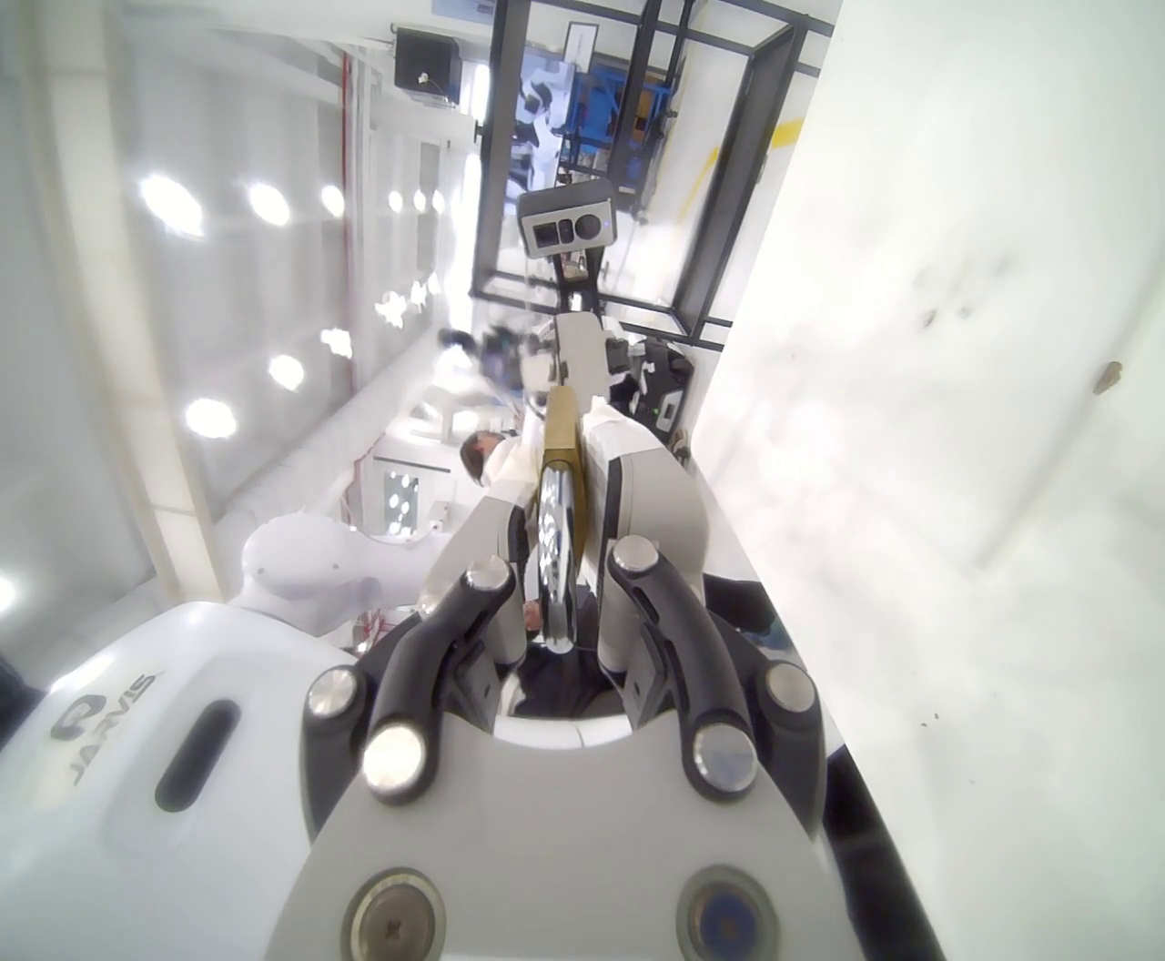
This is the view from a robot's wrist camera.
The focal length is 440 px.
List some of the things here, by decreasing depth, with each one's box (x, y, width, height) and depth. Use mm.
1. black box: [394, 29, 68, 77]; 3164 mm
2. black metal frame: [470, 0, 364, 352]; 1088 mm

